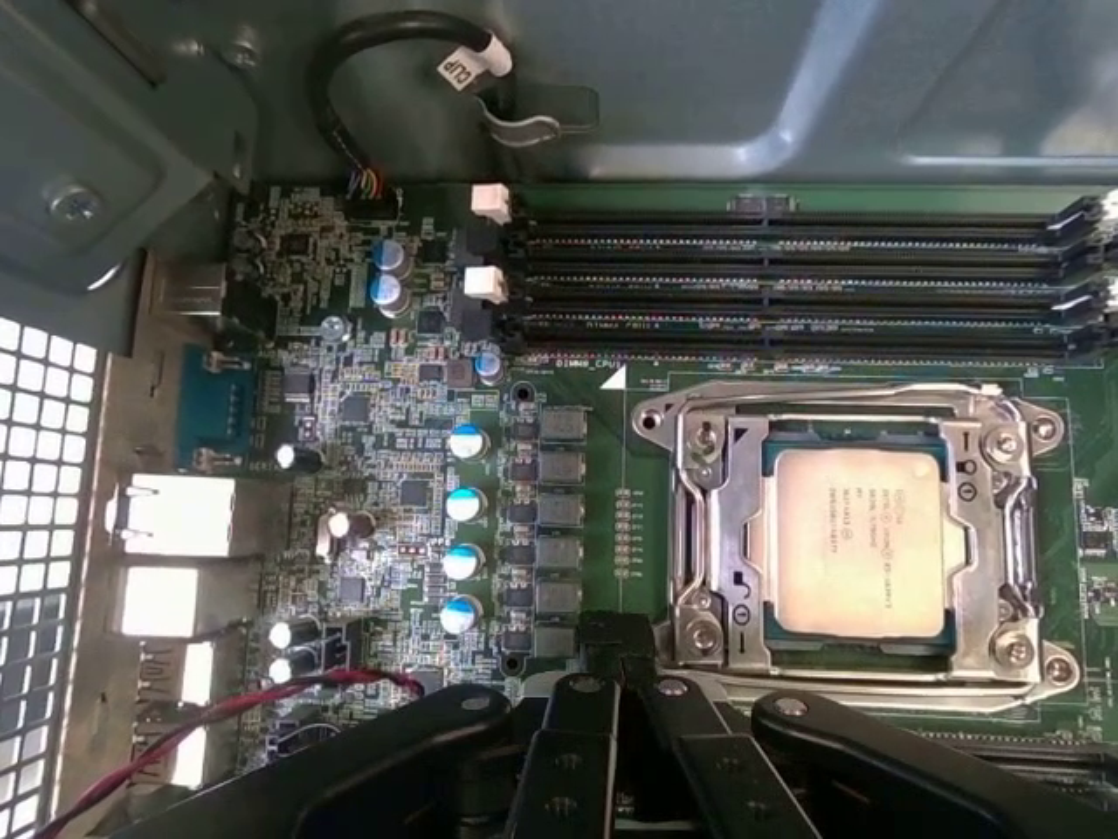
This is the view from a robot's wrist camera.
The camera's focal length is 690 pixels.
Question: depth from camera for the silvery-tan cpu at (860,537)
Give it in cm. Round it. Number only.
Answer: 16

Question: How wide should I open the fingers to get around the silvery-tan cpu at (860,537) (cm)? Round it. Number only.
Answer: 4

